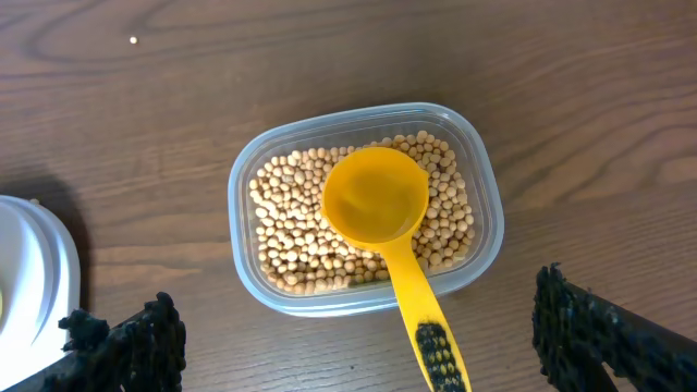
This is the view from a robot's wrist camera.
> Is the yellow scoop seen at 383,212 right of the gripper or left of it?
Looks like right.
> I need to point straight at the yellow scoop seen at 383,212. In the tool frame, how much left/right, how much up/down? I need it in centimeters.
You'd move 2.5 cm right and 3.7 cm down.
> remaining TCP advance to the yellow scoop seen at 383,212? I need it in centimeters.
13.5 cm from the fingertips.
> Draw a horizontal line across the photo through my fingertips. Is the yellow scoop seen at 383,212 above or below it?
In the photo, the yellow scoop seen at 383,212 is above the fingertips.
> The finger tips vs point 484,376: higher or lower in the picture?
The finger tips are higher in the picture.
